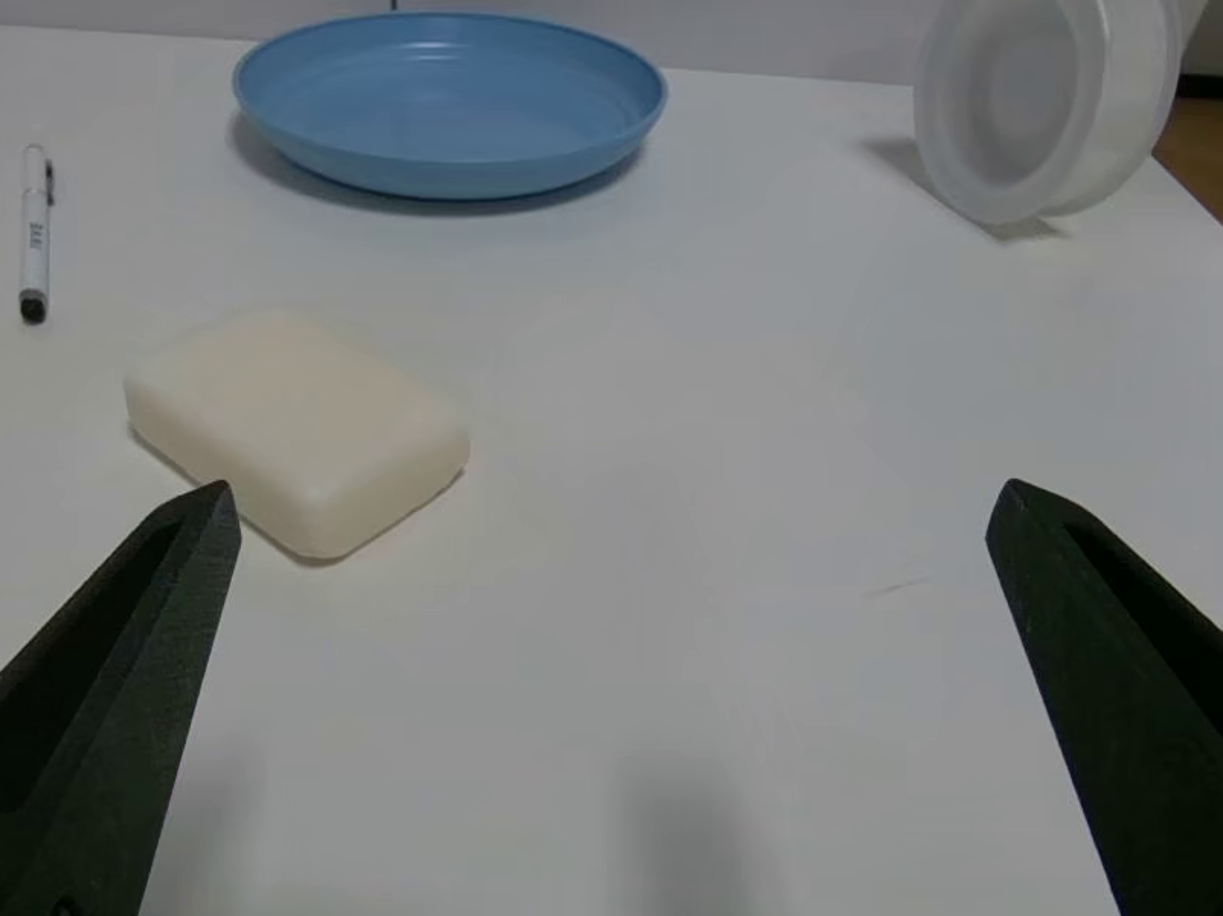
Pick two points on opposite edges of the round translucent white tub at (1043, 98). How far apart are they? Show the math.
Physical size ~ 10.4 cm
Edge pixels: (915, 112), (1167, 112)
Apparent size = 1167 - 915 = 252 px
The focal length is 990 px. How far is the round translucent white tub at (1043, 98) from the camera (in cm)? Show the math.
Depth = focal length * physical size / apparent size = 990 * 10.4 / 252 = 40.9 cm
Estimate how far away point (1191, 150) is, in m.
2.060
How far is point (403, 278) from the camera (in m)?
0.378
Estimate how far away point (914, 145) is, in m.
0.505
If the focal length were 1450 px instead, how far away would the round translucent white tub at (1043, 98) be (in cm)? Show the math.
Depth = focal length * physical size / apparent size = 1450 * 10.4 / 252 = 59.8 cm
